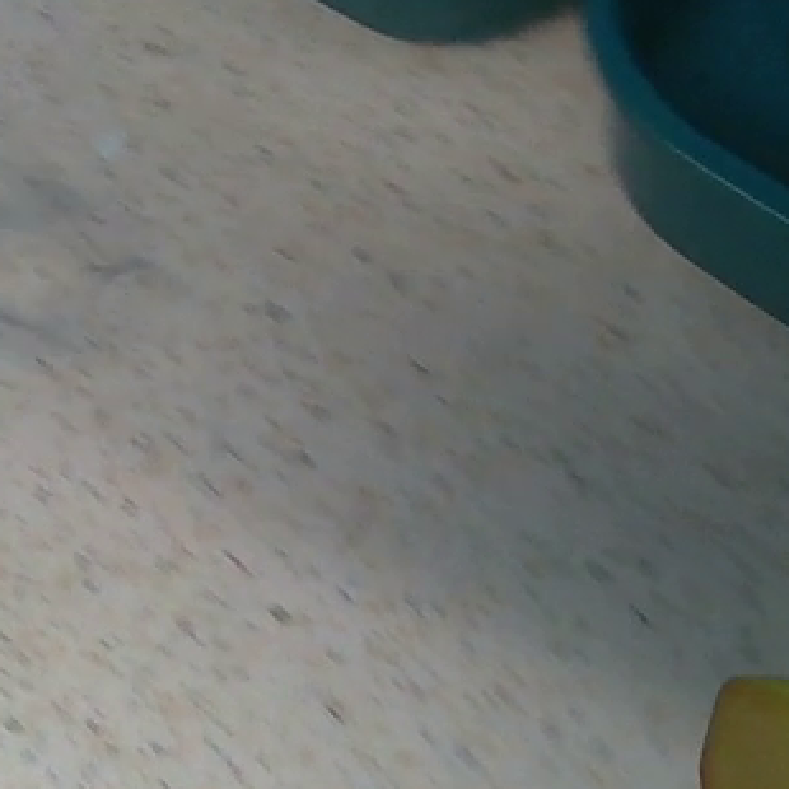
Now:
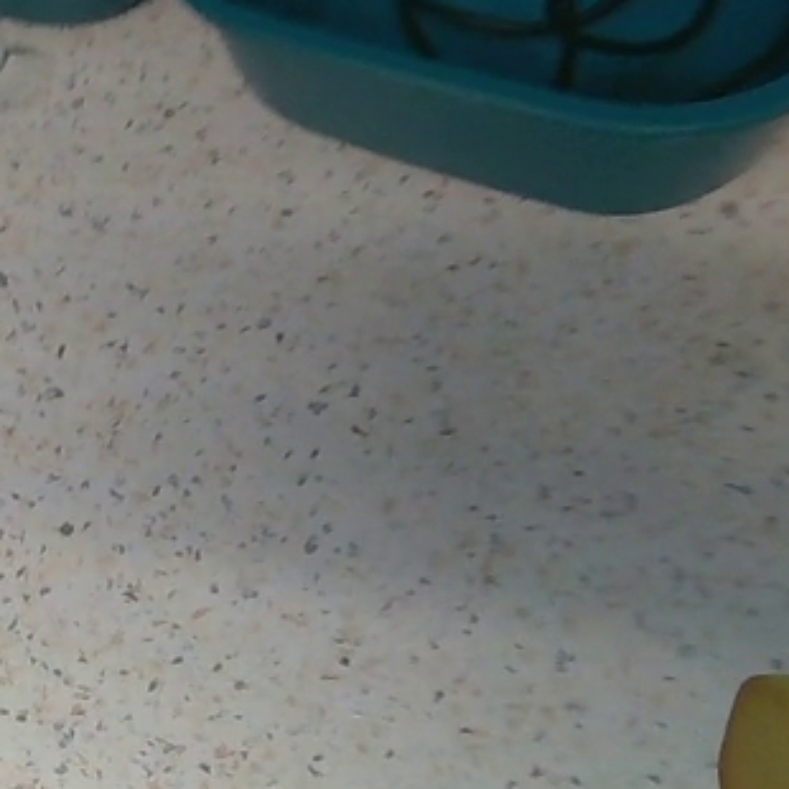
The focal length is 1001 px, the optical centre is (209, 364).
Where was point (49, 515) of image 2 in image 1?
[264, 592]
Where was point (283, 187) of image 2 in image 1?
[621, 301]
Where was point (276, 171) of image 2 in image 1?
[618, 281]
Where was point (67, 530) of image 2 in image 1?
[280, 615]
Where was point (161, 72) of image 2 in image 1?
[510, 125]
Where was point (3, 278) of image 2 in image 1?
[274, 310]
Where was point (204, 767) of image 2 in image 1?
out of view
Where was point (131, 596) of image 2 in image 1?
[332, 712]
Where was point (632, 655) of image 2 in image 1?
out of view
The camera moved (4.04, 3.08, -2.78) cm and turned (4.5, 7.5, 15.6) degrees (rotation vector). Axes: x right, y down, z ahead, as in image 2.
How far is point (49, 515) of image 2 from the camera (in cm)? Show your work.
Same point in image 1: (264, 592)
Lens distortion: small
Without the rotation = (264, 592) rotated by (-4.5, -7.5, -15.6) degrees = (205, 669)
Parallax in x = 205 − 49 = 156 px
Pixels from centre = 205 − 209 = -4 px
Depth = (focal length × move right − pixels from centre × move ahead) / parallax = (1001 × 4.04 − (-4) × (-2.78)) / 156 = (4044.04 − 11.12) / 156 = 4032.92 / 156 = 25.9 cm
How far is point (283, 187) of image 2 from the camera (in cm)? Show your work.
Same point in image 1: (621, 301)
Lens distortion: small
Without the rotation = (621, 301) rotated by (-4.5, -7.5, -15.6) degrees = (455, 294)
Parallax in x = 455 − 283 = 172 px
Pixels from centre = 455 − 209 = 246 px
Depth = (focal length × move right − pixels from centre × move ahead) / parallax = (1001 × 4.04 − 246 × (-2.78)) / 172 = (4044.04 − (-683.88)) / 172 = 4727.92 / 172 = 27.5 cm
